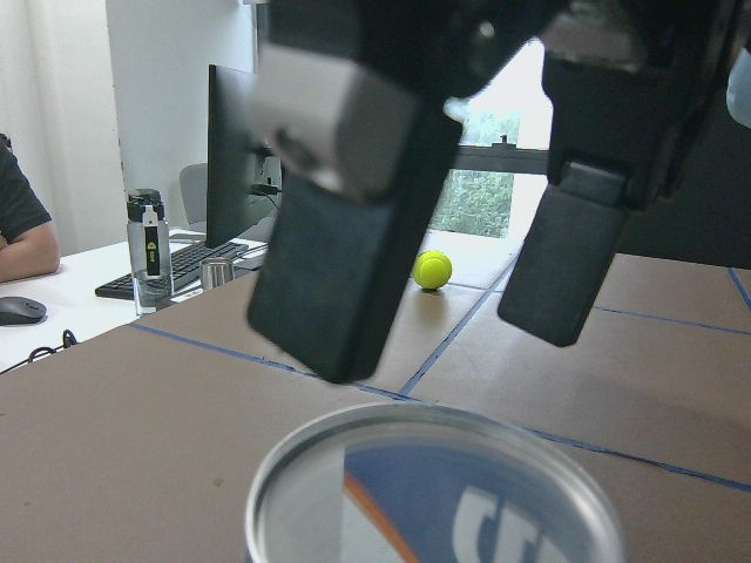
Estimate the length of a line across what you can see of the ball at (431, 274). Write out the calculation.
True span ≈ 6.4 cm
Edges: (431, 250), (431, 289)
Apparent span = 289 - 250 = 39 px
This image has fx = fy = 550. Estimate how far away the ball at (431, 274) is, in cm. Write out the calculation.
Distance from the camera = focal length · true span / apparent span = 550 · 6.4 / 39 = 90.3 cm
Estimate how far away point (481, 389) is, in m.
0.595
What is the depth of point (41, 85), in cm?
217.5
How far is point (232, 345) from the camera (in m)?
0.684
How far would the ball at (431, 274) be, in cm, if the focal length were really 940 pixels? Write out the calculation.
Distance from the camera = focal length · true span / apparent span = 940 · 6.4 / 39 = 154.3 cm
